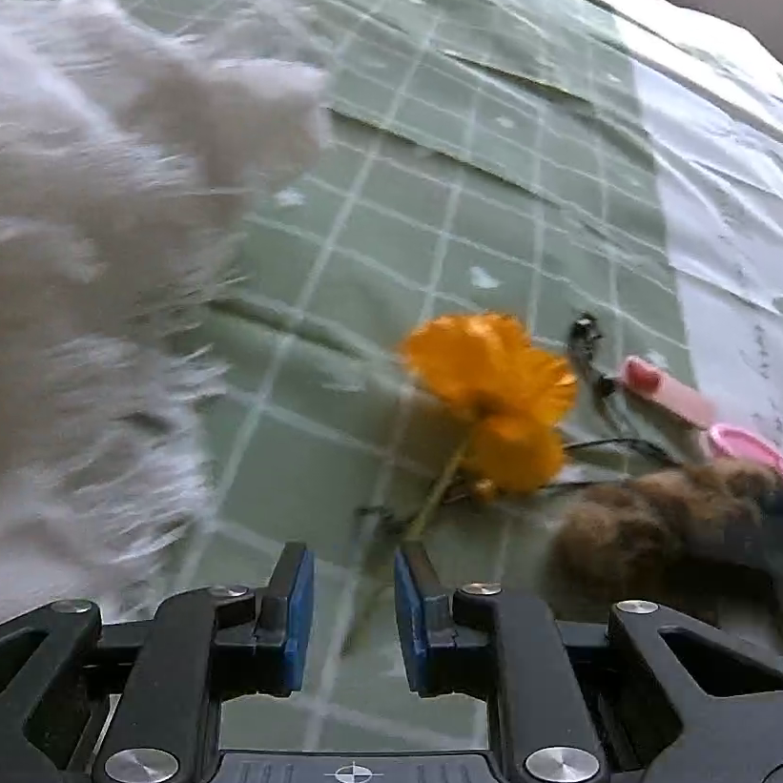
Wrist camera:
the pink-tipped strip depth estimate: 320 mm.
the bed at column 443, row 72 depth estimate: 486 mm.
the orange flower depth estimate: 259 mm.
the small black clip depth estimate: 328 mm.
